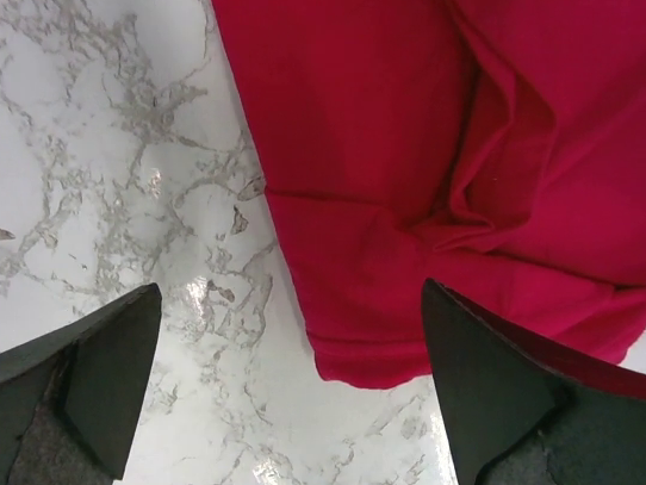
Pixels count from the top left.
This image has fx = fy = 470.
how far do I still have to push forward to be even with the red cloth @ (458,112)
2.5 in forward.
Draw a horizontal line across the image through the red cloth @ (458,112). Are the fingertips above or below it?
In the image, the fingertips are below the red cloth @ (458,112).
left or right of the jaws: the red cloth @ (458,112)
Right, no doubt.
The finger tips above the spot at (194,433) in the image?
Yes.
